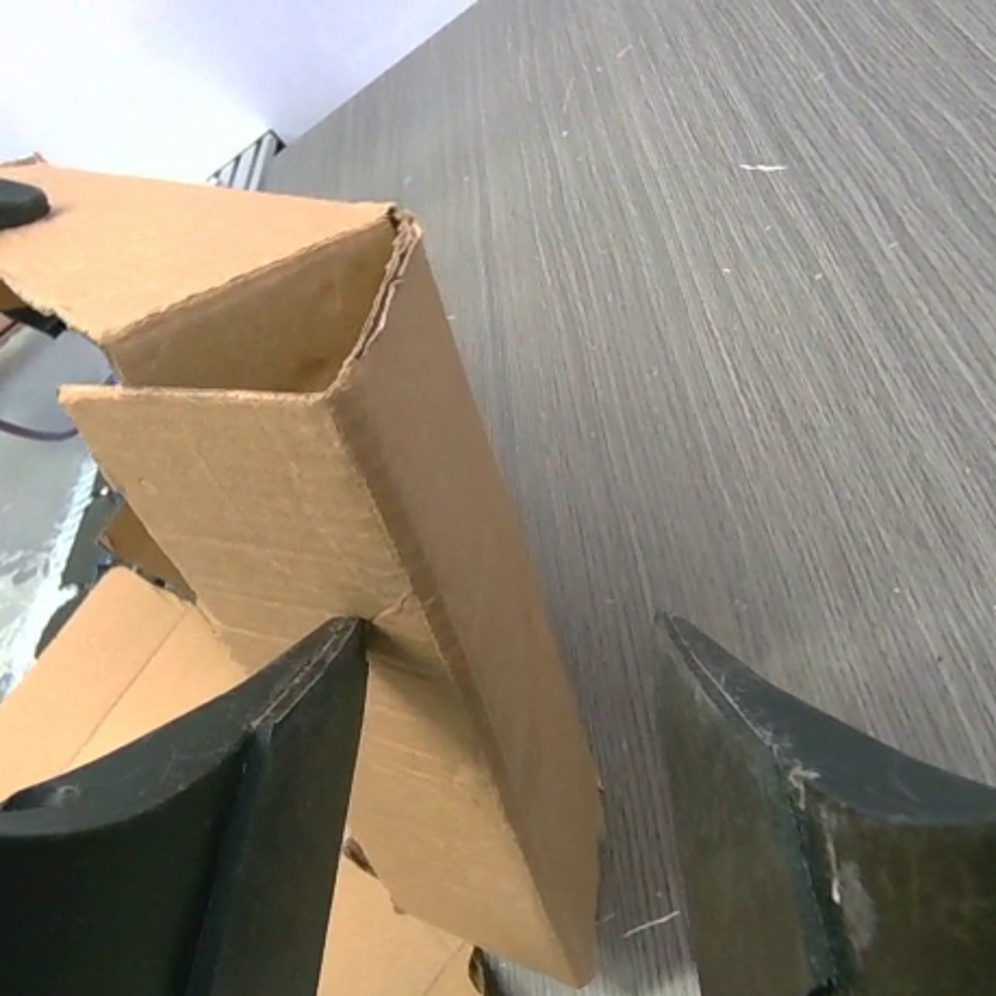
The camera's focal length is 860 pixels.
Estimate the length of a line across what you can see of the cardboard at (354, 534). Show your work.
Real span ~ 6.9 cm
Endpoints: (213, 626), (489, 448)
Span in the image = sqrt((489 - 213)**2 + (626 - 448)**2) = 328 px
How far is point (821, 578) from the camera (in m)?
0.258
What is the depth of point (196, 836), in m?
0.073
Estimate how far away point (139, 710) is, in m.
0.413
